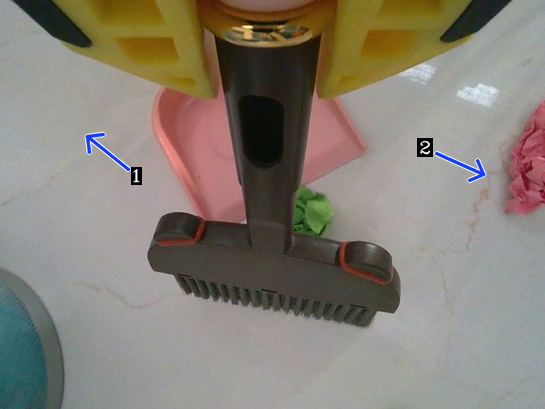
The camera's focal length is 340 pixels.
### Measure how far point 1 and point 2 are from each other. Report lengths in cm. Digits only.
34.2

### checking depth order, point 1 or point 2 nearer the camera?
point 2

